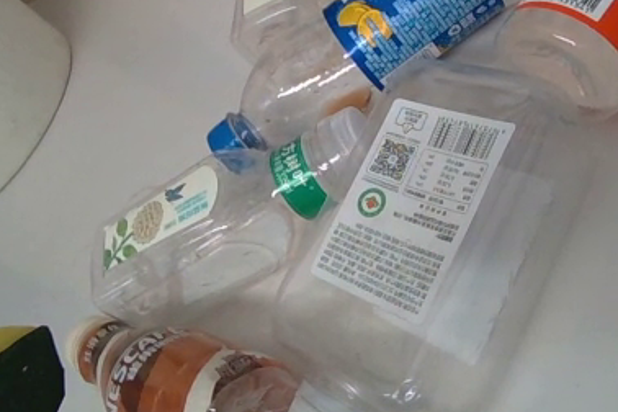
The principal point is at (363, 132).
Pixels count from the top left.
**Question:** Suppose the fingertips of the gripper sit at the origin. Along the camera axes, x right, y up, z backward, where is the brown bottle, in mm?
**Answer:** [-70, -73, -152]

